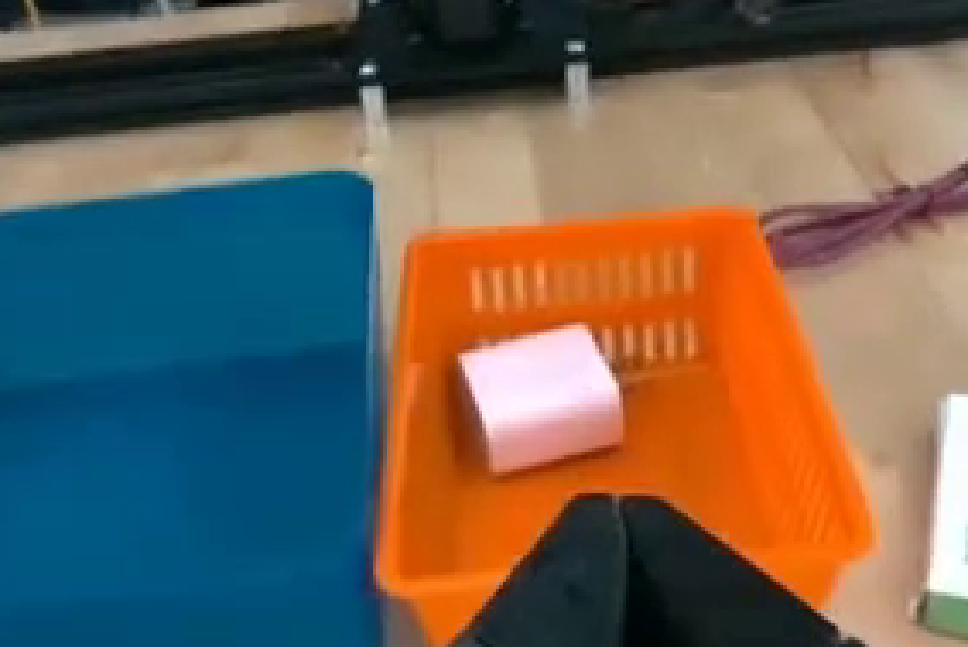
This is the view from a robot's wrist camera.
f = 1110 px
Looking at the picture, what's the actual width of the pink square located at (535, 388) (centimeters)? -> 4.5 centimeters
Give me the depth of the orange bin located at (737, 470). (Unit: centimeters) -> 33.9 centimeters
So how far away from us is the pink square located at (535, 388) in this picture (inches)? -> 13.4 inches
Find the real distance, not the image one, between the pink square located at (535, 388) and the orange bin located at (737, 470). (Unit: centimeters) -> 6.7 centimeters
